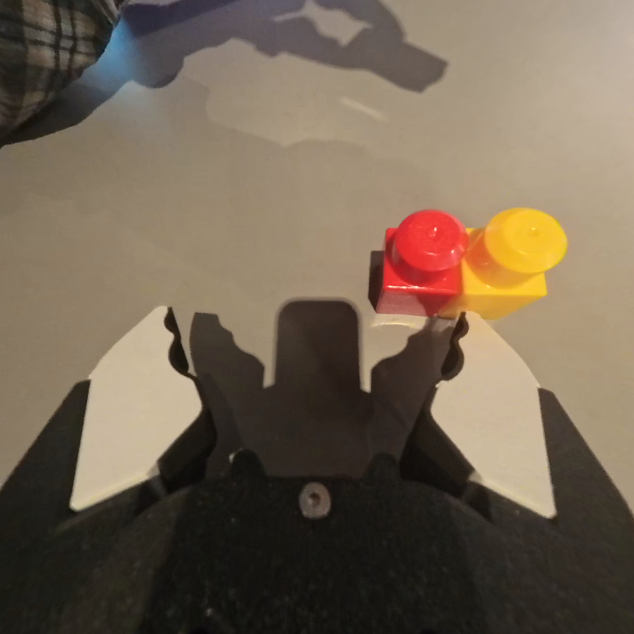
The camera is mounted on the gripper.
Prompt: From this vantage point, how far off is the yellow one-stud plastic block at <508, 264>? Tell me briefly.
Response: Approximately 9.6 cm.

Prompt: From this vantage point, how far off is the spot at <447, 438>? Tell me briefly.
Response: Approximately 6.4 cm.

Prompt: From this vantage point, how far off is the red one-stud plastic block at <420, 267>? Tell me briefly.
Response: Approximately 10.1 cm.

